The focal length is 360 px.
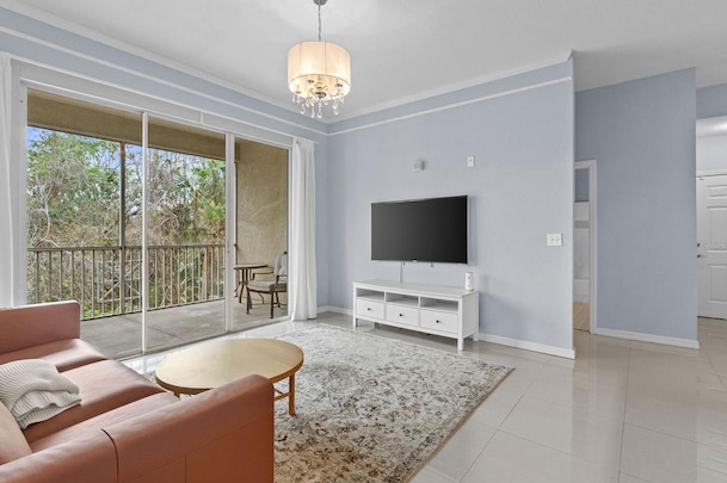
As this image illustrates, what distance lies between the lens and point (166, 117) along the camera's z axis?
3.50m

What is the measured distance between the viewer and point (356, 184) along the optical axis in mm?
4971

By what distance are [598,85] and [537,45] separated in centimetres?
143

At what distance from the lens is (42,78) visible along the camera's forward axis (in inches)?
108

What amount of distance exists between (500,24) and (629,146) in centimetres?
224

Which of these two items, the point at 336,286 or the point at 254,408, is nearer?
the point at 254,408

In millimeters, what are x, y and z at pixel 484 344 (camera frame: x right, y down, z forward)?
(1271, 1084, 3737)

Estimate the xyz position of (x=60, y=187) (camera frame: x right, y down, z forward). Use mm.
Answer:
(-3041, -537, 3566)

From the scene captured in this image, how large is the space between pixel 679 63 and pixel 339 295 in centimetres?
462

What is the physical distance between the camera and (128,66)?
10.5 ft

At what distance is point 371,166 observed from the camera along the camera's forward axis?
15.8 feet

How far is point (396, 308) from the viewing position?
4.01 m

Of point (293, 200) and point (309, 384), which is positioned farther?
point (293, 200)

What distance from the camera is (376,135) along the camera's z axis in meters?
4.76

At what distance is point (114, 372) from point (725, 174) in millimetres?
6930

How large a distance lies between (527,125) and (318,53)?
2289 millimetres

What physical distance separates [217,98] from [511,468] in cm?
414

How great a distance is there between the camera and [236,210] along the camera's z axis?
4.37 metres

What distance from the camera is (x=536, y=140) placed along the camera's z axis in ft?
11.6

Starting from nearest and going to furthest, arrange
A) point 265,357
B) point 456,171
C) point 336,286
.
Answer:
1. point 265,357
2. point 456,171
3. point 336,286

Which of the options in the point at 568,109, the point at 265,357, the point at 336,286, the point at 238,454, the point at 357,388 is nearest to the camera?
the point at 238,454

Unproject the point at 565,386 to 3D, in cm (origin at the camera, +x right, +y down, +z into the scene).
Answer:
(152, 110, 268)

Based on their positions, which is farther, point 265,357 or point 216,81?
point 216,81
